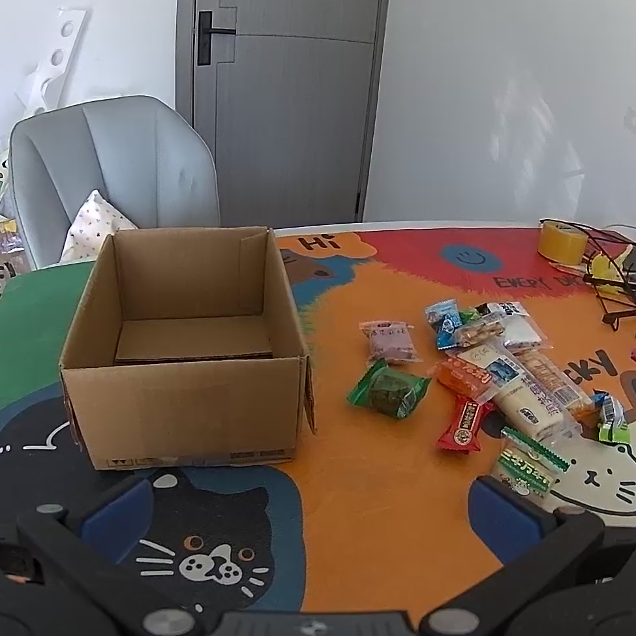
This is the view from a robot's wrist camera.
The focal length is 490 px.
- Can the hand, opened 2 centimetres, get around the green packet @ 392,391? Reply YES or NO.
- NO.
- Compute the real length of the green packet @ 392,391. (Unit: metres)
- 0.051 metres.
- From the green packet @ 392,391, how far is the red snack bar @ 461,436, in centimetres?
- 6.5 centimetres.
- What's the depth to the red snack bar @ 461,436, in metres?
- 0.362 metres.
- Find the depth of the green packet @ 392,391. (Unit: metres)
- 0.377 metres.
